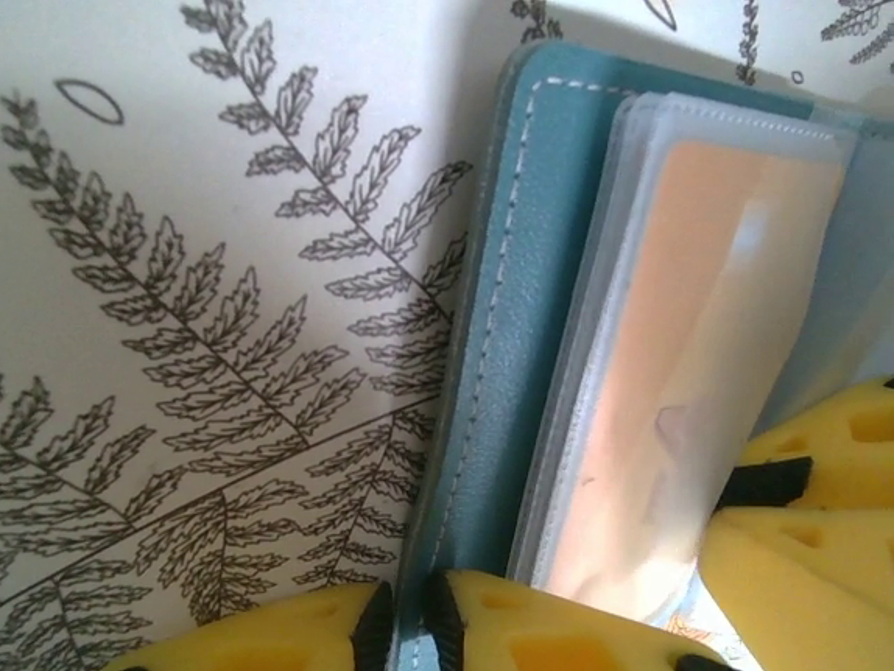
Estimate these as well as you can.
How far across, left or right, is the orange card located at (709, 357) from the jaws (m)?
Right: 0.043 m
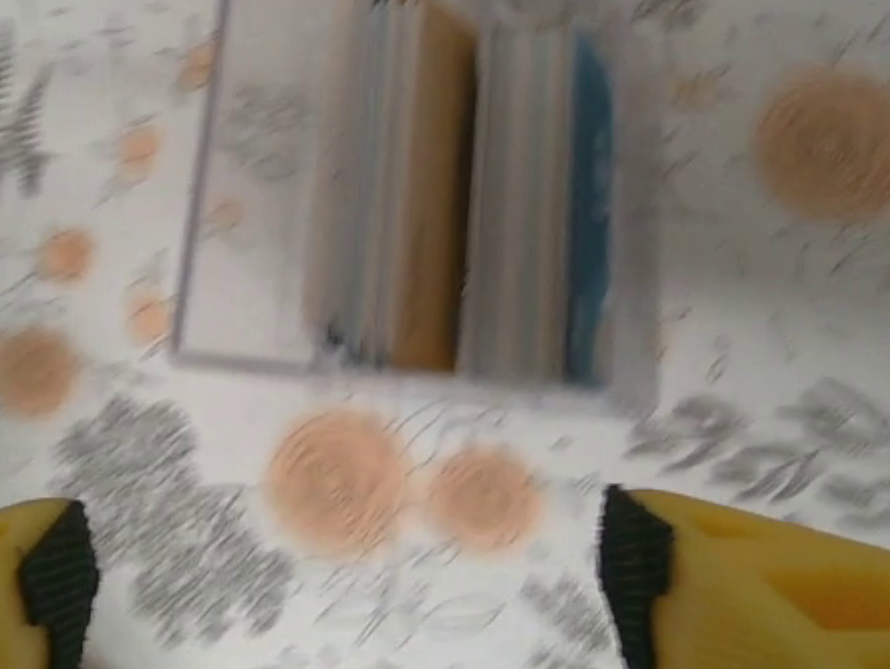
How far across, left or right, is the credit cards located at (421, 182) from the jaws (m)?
Right: 0.019 m
